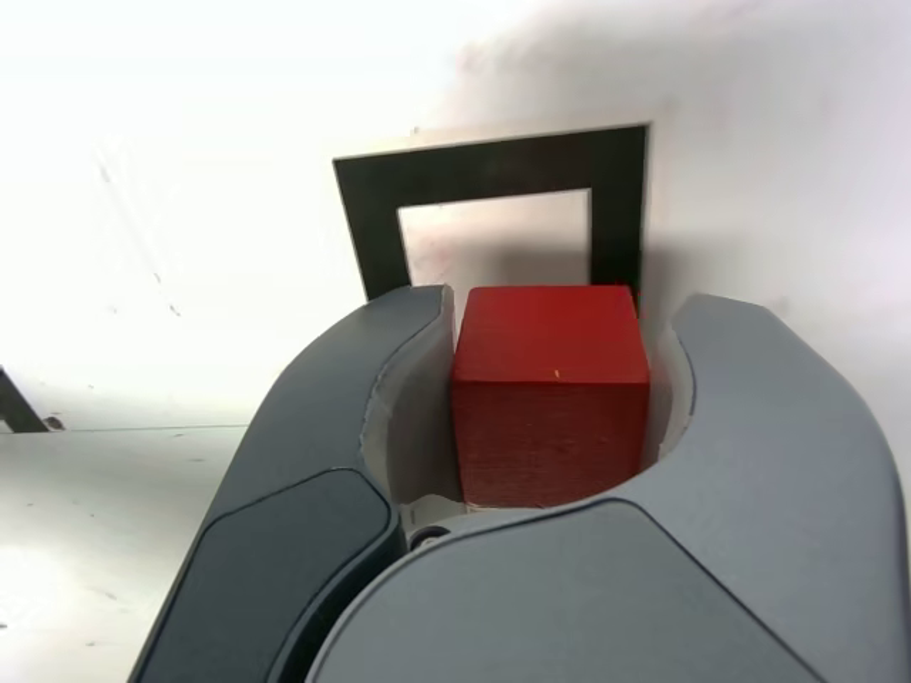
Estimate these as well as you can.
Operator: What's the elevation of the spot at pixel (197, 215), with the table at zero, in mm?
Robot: 0
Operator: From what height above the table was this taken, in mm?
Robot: 175
